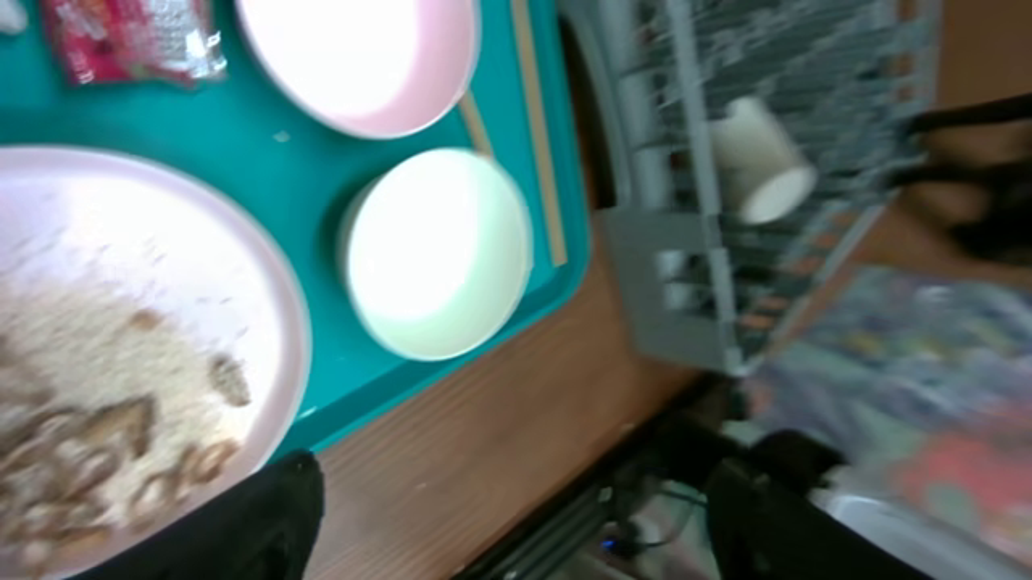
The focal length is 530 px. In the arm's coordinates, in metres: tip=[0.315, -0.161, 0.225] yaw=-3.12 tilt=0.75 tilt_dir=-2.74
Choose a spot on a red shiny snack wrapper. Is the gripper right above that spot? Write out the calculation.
Red shiny snack wrapper: at (123, 41)
Spot straight below the gripper: (221, 288)
Offset right in the image ≈ -0.030 m
Offset up in the image ≈ 0.107 m
Image right, in the arm's axes = (cos(yaw), sin(yaw)) = (cos(-3.12), sin(-3.12)) = (-1.000, -0.022)
Image up, in the arm's axes = (-sin(yaw), cos(yaw)) = (0.022, -1.000)
Move = offset right · image right + offset up · image up = -0.030 · (-1.000, -0.022) + 0.107 · (0.022, -1.000) = (0.032, -0.106) m
Target = tip + move = (0.315, -0.161) + (0.032, -0.106) = (0.347, -0.267) m
Distance to move = √(0.032² + (-0.106)²) = 0.111 m
Lined up (within 0.02 m)? 0.111 ≥ 0.02, so no
